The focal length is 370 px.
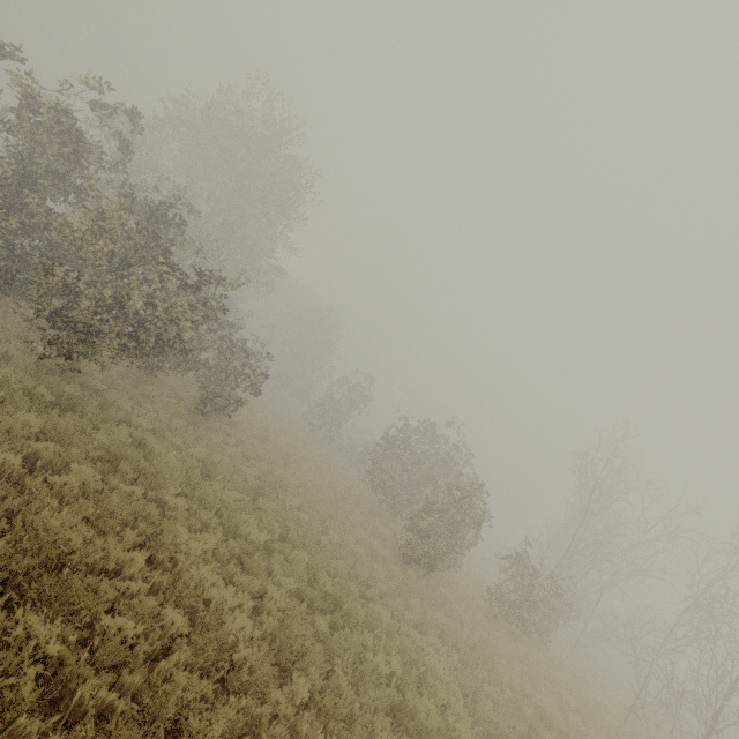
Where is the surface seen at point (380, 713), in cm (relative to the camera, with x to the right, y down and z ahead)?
(20, 624, 671)

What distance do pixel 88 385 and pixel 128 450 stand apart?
3.47 metres

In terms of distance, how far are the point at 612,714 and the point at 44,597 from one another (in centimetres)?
2104

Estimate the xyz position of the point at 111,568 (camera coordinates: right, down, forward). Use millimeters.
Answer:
(-3847, 2969, 5508)

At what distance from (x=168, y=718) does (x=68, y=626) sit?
174 centimetres

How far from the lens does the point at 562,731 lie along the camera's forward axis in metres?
10.8

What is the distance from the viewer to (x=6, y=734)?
337 centimetres

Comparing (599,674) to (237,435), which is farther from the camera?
(599,674)

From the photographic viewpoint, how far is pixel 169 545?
22.7 feet

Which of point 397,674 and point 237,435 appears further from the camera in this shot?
point 237,435

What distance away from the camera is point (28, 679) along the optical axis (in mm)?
3650

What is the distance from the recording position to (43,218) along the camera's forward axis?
11.0 m

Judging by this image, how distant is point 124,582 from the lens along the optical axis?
580cm

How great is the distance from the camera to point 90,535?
18.7 feet

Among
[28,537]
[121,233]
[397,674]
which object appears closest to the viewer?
[28,537]

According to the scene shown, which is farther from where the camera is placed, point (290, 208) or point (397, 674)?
point (290, 208)

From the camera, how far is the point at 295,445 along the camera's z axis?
2248 centimetres

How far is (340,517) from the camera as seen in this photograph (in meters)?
15.0

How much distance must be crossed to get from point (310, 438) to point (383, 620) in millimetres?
20074

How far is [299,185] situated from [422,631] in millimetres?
25675

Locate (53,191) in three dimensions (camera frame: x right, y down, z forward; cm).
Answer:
(-923, -522, 1080)

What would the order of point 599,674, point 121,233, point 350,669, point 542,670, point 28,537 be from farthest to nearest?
1. point 599,674
2. point 542,670
3. point 121,233
4. point 350,669
5. point 28,537
